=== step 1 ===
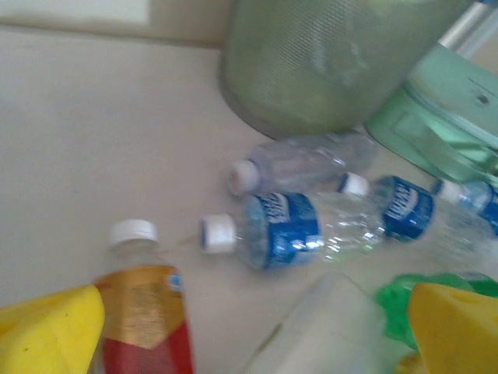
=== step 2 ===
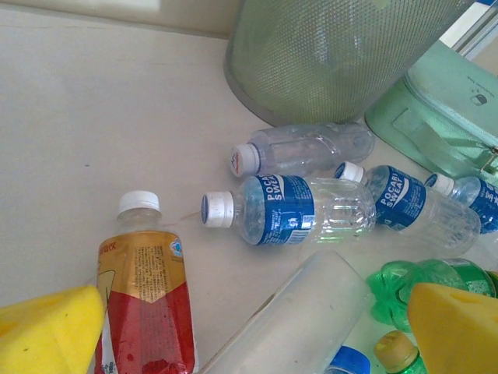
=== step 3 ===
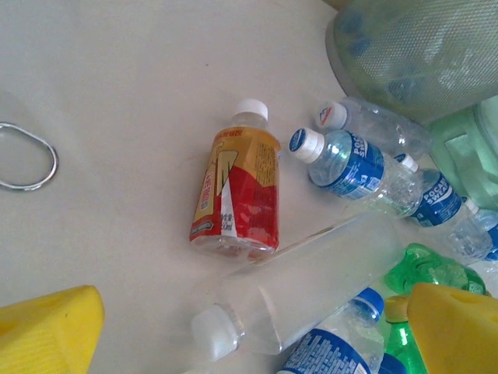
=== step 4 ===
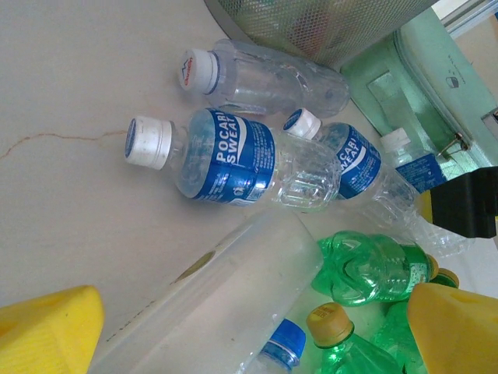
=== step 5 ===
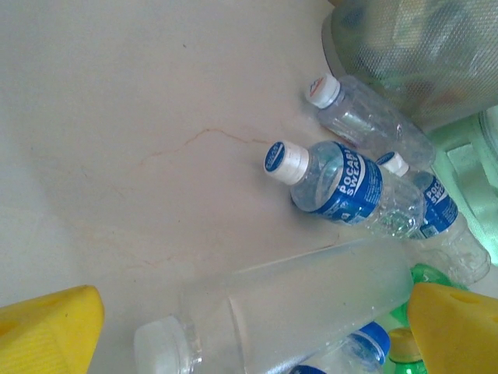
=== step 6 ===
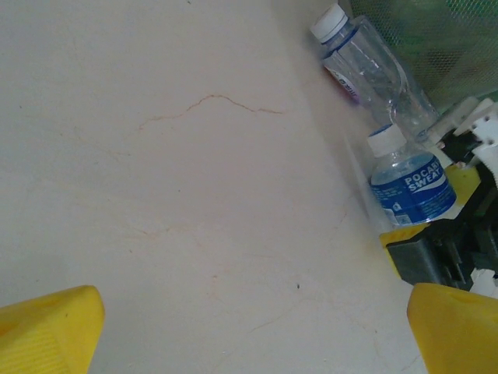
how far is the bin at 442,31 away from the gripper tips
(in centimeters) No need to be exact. 33
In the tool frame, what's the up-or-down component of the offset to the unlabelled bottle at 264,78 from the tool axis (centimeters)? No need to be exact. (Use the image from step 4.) up: 4
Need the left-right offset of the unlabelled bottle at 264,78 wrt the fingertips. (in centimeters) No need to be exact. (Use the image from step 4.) right: 1
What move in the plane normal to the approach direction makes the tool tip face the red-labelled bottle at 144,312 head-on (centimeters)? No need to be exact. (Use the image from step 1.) left: 6 / down: 7
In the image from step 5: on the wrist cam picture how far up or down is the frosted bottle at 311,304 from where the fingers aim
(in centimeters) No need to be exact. down: 6
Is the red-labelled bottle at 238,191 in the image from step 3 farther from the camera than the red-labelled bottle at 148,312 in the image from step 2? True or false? True.
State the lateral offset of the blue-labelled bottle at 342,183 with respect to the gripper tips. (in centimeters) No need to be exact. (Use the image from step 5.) right: 7
